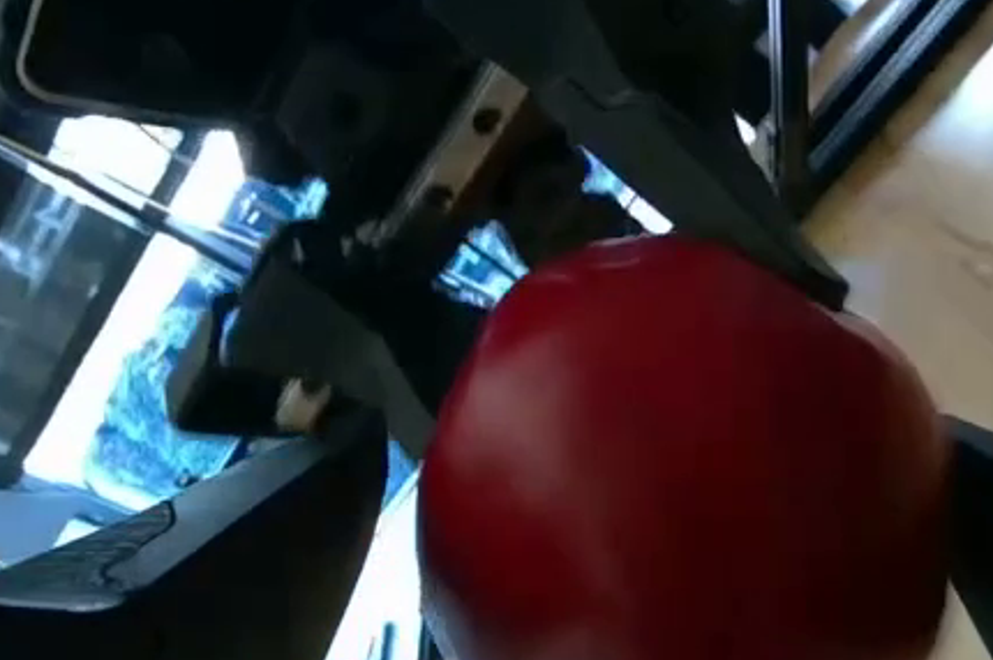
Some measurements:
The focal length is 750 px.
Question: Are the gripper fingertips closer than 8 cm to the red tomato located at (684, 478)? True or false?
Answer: true

